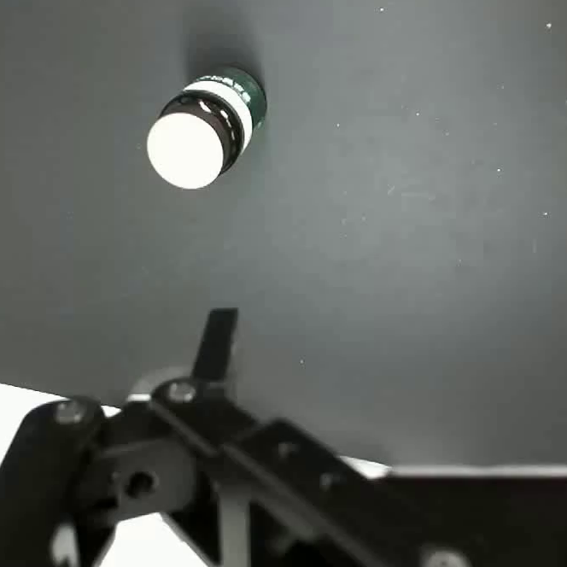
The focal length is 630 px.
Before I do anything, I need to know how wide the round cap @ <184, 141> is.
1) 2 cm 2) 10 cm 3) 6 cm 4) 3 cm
3
